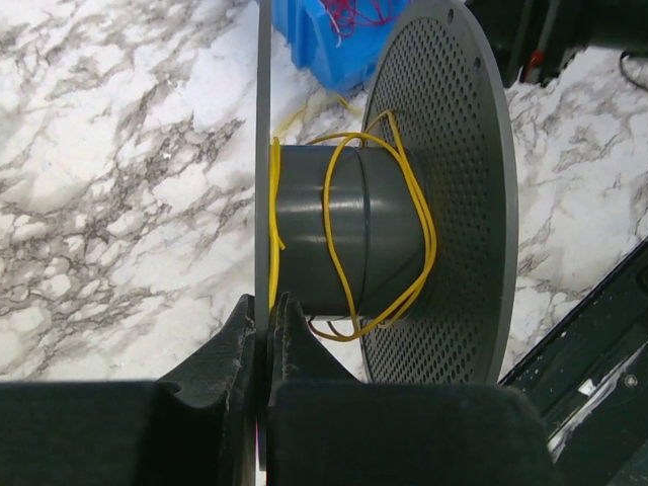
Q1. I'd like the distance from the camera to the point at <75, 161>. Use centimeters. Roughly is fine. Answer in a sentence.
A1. The range from the camera to the point at <75, 161> is 45 centimeters.

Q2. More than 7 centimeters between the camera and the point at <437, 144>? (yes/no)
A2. Yes

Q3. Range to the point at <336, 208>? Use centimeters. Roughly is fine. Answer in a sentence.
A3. From the viewpoint of this photo, the point at <336, 208> is 16 centimeters away.

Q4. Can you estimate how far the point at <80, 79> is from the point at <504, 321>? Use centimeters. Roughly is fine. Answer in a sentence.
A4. As the crow flies, the point at <504, 321> to the point at <80, 79> is 51 centimeters.

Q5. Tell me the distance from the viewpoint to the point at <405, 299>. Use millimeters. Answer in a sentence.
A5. Looking through the camera, the point at <405, 299> is about 160 millimeters away.

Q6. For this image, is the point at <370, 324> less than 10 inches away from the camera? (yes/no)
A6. Yes

